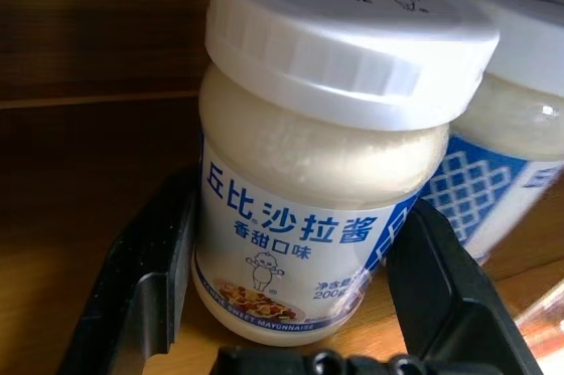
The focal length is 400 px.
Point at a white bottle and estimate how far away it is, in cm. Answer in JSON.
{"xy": [347, 60], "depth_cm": 5.6}
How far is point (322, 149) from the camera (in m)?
0.065
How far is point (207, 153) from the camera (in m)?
0.078
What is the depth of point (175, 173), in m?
0.093
